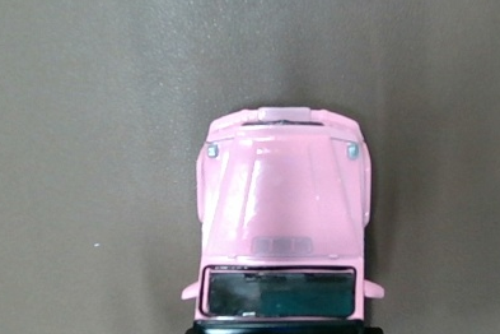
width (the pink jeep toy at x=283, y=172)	1.8 in
